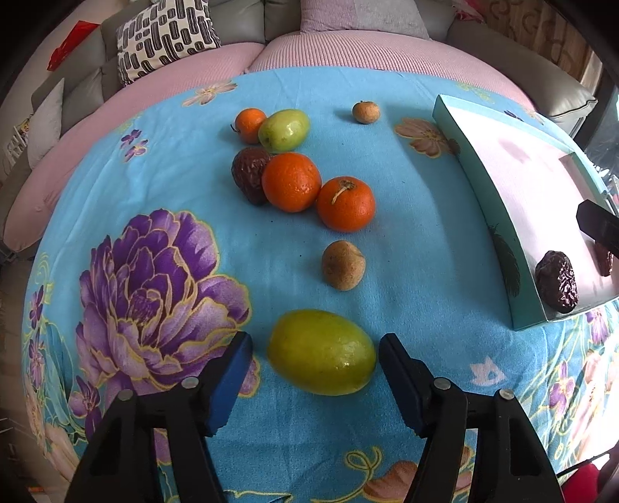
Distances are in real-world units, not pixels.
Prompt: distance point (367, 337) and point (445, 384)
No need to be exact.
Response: 0.04 meters

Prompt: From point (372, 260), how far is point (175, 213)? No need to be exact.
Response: 0.15 meters

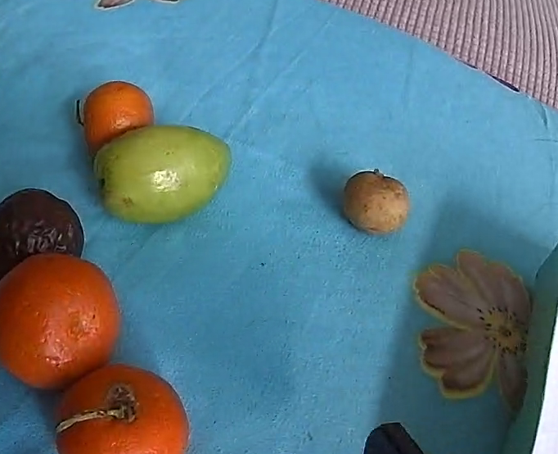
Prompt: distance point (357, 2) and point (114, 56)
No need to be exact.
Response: 0.23 meters

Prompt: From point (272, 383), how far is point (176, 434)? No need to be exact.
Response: 0.04 meters

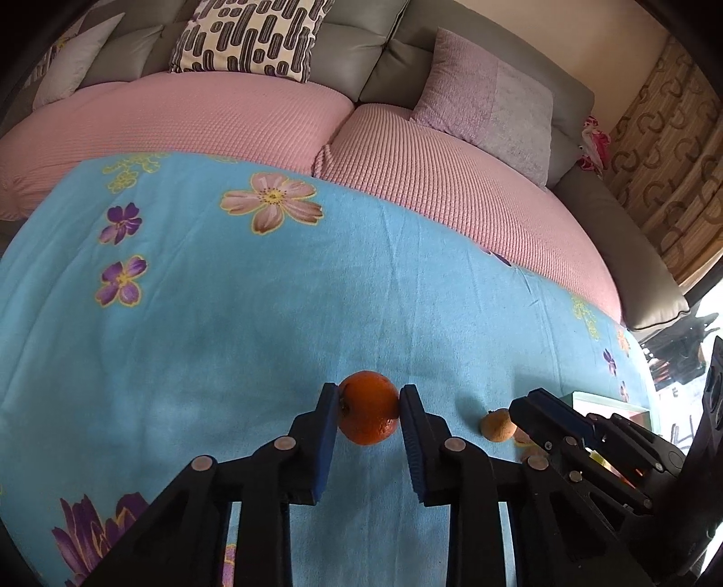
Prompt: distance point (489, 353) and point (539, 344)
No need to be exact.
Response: 0.08 meters

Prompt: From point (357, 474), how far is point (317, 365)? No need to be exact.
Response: 0.07 meters

